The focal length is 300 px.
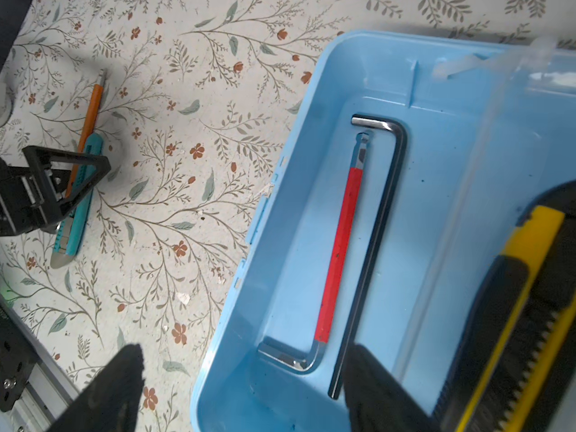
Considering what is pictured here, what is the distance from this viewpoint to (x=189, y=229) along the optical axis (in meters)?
0.295

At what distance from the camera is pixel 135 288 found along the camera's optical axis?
1.000 ft

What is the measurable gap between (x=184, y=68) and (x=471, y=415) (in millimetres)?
354

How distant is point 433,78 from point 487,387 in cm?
15.7

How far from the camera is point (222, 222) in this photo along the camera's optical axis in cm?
28.6

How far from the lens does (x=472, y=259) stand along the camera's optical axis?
229 mm

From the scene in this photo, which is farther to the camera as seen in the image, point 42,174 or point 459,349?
point 42,174

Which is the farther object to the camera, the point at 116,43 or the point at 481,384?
the point at 116,43

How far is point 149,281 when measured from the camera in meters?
0.301

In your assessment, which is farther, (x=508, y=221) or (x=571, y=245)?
(x=508, y=221)

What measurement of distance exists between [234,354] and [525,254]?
17.9 cm

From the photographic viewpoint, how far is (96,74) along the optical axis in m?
0.366

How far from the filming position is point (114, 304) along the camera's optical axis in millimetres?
310

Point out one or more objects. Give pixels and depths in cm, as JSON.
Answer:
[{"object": "black hex key", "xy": [381, 214], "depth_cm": 24.1}, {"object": "yellow-and-black utility knife", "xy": [543, 322], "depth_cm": 14.4}, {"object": "red-sleeved hex key", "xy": [339, 253], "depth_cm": 24.3}]

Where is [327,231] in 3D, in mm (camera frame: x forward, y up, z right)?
(254, -10, 30)

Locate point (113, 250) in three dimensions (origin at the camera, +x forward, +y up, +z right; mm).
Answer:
(319, -37, -197)

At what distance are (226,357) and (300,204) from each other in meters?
0.118

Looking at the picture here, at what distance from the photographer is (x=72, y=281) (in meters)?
0.331
